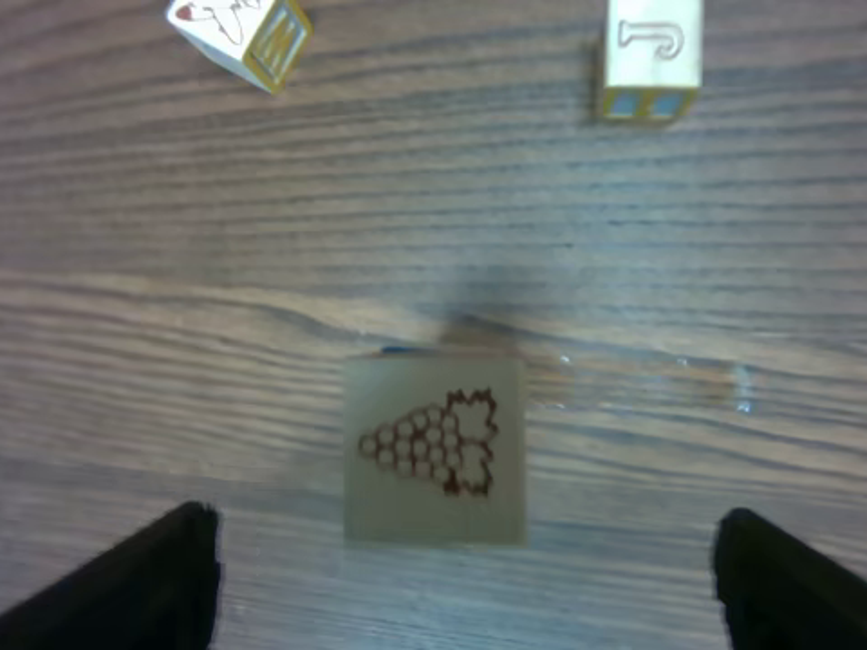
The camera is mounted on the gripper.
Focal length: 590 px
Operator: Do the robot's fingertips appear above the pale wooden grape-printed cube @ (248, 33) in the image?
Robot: no
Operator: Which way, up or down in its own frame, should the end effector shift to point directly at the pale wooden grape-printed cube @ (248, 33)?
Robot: up
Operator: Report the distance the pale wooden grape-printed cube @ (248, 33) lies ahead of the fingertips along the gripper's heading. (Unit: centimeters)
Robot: 14.1 cm
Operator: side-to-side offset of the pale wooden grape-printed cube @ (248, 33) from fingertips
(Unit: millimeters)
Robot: left by 78 mm
